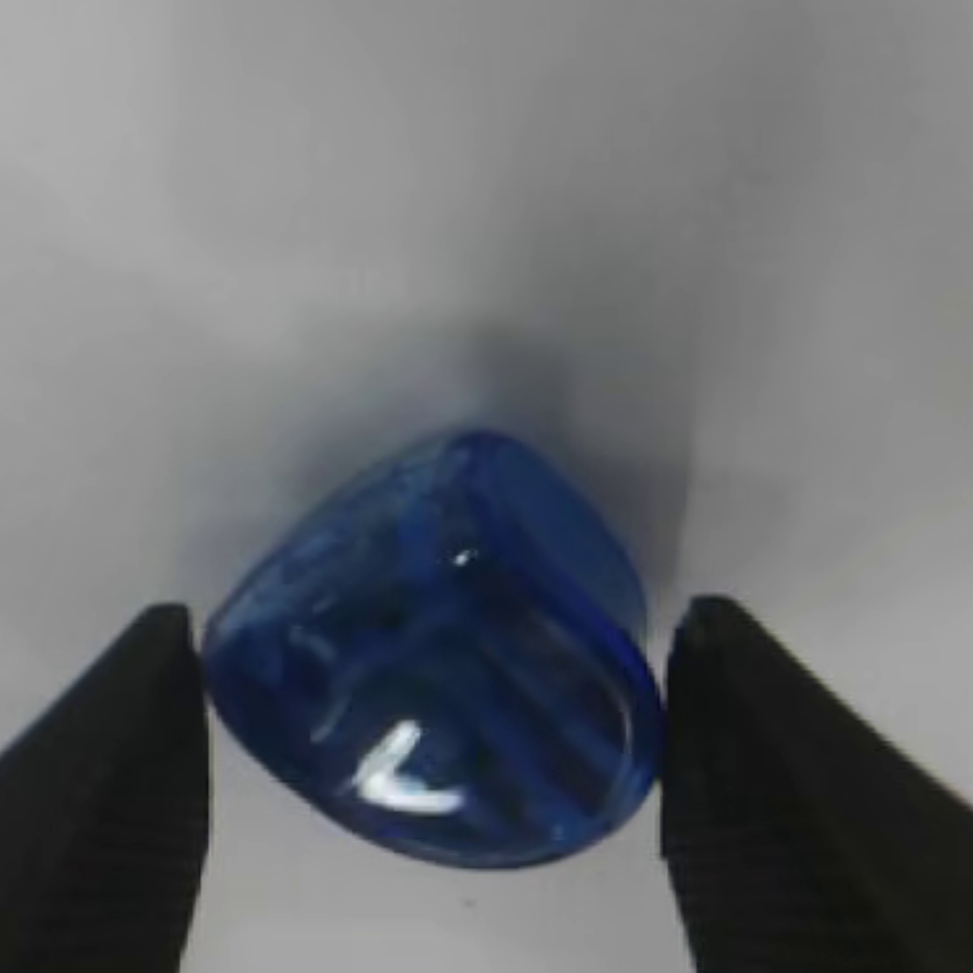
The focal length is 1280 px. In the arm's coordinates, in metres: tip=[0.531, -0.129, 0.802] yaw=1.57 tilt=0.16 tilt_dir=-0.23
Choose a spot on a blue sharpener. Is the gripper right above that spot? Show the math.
Blue sharpener: at (436, 684)
Where the gripper would land: (429, 638)
Offset right in the image ≈ 0.001 m
Offset up in the image ≈ 0.001 m
Image right, in the arm's axes = (cos(yaw), sin(yaw)) = (cos(1.57), sin(1.57)) = (0.001, 1.000)
Image up, in the arm's axes = (-sin(yaw), cos(yaw)) = (-1.000, 0.001)
Move = offset right × image right + offset up × image up = 0.001 × (0.001, 1.000) + 0.001 × (-1.000, 0.001) = (-0.001, 0.001) m
Target = tip + move = (0.531, -0.129) + (-0.001, 0.001) = (0.530, -0.128) m
Distance to move = √((-0.001)² + 0.001²) = 0.001 m
Lined up (within 0.02 m)? 0.001 < 0.02, so yes
